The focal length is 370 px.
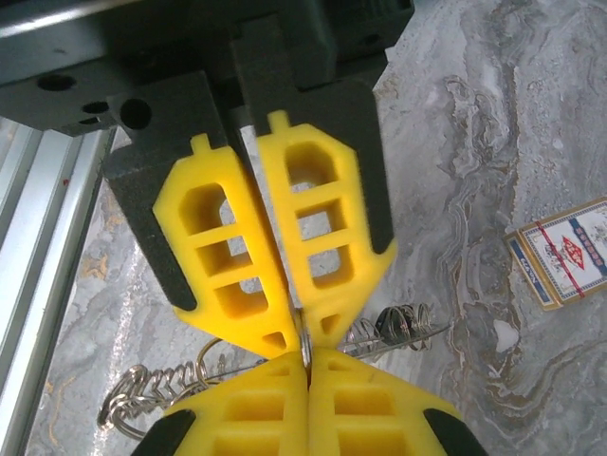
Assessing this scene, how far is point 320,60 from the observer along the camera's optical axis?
0.236 ft

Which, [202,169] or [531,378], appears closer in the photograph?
[202,169]

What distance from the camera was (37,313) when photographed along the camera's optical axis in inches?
9.04

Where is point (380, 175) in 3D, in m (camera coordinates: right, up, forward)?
(0.017, 0.012, 0.081)

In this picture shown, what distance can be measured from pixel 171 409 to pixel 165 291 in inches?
1.07

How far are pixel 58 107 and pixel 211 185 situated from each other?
3.7 cm

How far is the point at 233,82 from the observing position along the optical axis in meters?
0.088

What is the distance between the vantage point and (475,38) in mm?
353

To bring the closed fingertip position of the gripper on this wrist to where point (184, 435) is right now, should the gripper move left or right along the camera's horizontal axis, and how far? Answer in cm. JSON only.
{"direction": "left", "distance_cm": 2.0}

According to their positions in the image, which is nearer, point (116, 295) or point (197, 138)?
point (197, 138)

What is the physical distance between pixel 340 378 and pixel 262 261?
30 millimetres

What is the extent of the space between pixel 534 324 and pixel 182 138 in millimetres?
276

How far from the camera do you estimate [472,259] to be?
27.1cm

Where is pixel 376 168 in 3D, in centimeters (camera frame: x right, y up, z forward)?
(1.6, 1.3, 8.1)

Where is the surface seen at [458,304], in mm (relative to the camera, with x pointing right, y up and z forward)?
(108, -53, 258)

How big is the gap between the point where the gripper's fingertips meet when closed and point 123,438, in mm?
178

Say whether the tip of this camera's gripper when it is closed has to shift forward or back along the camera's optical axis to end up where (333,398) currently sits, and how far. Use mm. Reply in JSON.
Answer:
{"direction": "back", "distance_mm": 24}

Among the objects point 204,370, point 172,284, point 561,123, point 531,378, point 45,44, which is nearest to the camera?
point 45,44

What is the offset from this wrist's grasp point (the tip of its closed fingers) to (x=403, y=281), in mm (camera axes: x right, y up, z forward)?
(68, -2, 167)

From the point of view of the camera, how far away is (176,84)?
7.5 cm

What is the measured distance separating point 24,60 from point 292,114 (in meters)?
0.047

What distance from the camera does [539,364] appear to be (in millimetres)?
250

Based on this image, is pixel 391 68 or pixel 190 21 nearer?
pixel 190 21

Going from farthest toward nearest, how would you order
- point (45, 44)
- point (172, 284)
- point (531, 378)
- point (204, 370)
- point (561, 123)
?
1. point (561, 123)
2. point (531, 378)
3. point (204, 370)
4. point (172, 284)
5. point (45, 44)

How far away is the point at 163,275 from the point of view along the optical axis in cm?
8.2

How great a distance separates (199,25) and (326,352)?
2.88 inches

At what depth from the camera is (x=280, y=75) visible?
7.1 cm
